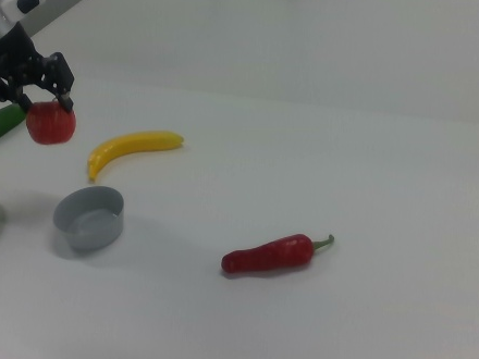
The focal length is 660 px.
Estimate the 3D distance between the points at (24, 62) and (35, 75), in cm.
2.7
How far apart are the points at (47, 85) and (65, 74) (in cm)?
3.3
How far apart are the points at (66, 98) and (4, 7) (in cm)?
18.5
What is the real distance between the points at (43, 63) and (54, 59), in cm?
2.3
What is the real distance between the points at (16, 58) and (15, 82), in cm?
6.6
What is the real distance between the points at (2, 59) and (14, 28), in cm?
4.8
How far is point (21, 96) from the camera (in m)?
1.069
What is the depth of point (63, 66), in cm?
101.2
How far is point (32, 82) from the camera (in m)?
1.017
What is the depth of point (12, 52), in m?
0.962
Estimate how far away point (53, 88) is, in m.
1.028
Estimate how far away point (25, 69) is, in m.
1.006
